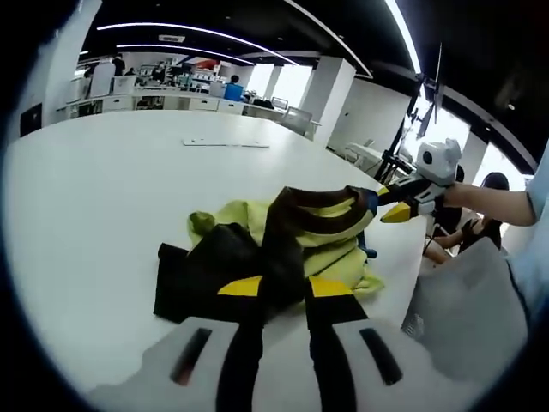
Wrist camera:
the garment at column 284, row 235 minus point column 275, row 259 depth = 21 millimeters
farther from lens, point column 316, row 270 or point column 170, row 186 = point column 170, row 186
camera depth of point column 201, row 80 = 4356 millimeters
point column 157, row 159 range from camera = 315 millimeters
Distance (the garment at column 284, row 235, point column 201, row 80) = 6294 millimeters
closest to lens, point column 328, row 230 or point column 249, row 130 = point column 328, row 230
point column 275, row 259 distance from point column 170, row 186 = 231 millimeters
